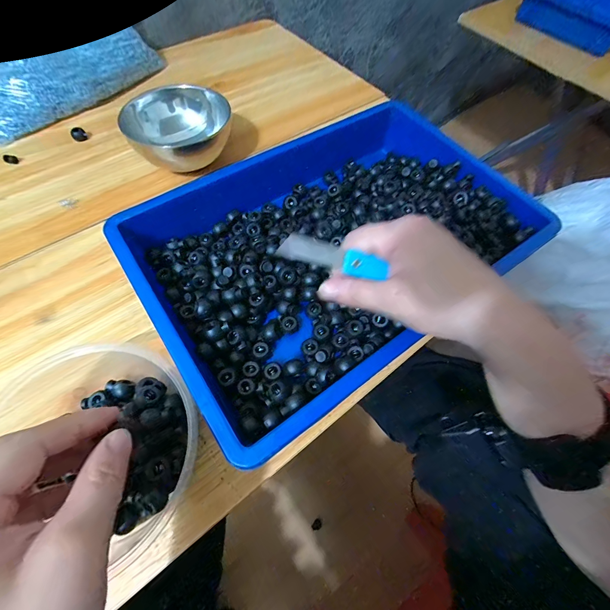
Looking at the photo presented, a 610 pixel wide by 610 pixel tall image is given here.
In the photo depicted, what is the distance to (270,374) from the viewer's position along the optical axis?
260 millimetres

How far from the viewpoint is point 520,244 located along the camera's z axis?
0.994ft

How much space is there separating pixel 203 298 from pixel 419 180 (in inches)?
10.76

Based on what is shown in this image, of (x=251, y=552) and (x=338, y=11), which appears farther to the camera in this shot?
(x=338, y=11)

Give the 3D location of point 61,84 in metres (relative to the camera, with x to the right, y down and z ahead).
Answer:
(-0.328, -0.297, 0.405)

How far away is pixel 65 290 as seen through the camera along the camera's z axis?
30.9cm

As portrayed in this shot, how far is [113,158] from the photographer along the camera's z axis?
40.6cm

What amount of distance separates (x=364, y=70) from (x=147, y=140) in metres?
0.785

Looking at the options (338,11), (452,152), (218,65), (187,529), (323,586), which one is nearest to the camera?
(187,529)

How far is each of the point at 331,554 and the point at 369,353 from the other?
0.633 meters

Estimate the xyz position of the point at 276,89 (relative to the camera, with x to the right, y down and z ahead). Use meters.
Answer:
(-0.046, -0.351, 0.489)

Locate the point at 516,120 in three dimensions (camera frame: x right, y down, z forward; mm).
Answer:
(722, -630, 1025)

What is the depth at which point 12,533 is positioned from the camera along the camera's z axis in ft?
0.365

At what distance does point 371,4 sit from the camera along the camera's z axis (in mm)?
729

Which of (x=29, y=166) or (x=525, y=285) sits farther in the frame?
(x=525, y=285)

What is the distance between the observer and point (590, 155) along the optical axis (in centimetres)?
83.4

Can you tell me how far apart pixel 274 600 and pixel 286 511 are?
14.6cm

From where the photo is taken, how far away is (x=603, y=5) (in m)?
0.594

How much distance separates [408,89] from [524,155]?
489 mm

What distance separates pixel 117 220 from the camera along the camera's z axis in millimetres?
271

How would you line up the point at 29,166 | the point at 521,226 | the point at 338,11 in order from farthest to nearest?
the point at 338,11, the point at 29,166, the point at 521,226

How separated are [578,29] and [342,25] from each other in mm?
539

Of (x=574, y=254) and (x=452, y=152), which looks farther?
(x=574, y=254)
